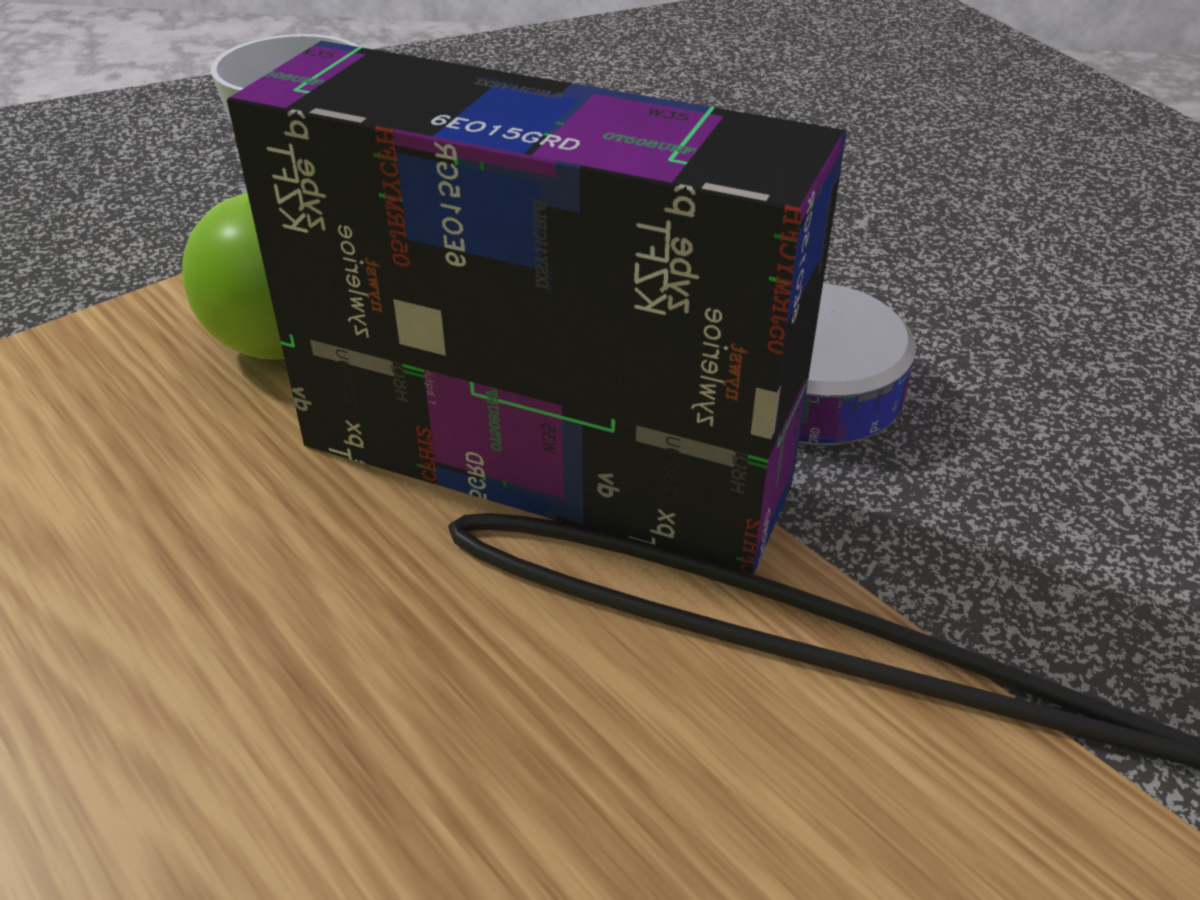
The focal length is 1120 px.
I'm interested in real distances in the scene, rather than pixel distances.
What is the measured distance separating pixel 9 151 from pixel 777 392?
0.57 metres

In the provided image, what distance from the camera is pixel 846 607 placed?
1.332ft

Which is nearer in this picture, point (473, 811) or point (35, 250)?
point (473, 811)

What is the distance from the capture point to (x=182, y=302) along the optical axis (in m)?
0.57

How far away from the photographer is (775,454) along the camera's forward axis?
1.308ft

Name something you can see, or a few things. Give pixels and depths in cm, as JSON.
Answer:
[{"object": "box", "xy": [544, 287], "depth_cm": 37.8}]

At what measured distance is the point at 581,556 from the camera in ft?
1.43

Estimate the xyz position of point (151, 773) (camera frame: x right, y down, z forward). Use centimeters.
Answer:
(-14.5, 10.4, 36.0)

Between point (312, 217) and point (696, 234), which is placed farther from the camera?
point (312, 217)

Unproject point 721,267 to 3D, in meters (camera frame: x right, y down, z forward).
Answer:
(0.038, -0.056, 0.346)

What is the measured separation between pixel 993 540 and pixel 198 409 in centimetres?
34.6

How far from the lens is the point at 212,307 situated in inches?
19.28

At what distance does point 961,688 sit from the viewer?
37.8 centimetres

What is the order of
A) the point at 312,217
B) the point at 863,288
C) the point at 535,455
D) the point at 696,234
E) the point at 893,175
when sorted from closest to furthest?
the point at 696,234, the point at 312,217, the point at 535,455, the point at 863,288, the point at 893,175

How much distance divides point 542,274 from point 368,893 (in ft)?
0.66

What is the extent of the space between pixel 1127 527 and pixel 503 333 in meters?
0.26

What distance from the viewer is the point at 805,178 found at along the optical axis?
13.28 inches

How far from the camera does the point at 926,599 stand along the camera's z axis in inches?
16.50
